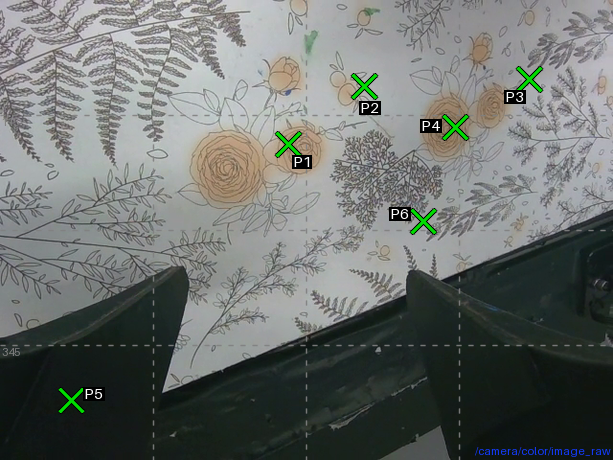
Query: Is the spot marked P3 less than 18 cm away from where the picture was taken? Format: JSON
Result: {"estimate": false}
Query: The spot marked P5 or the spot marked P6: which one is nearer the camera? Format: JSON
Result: {"estimate": "spot marked P5"}
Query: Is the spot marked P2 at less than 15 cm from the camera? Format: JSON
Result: {"estimate": false}
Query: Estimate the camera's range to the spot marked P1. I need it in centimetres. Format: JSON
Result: {"estimate_cm": 20.8}
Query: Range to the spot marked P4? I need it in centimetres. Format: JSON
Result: {"estimate_cm": 25.0}
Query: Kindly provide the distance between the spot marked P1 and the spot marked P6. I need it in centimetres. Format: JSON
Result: {"estimate_cm": 11.2}
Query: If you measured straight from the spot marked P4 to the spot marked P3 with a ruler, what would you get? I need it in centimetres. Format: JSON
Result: {"estimate_cm": 7.4}
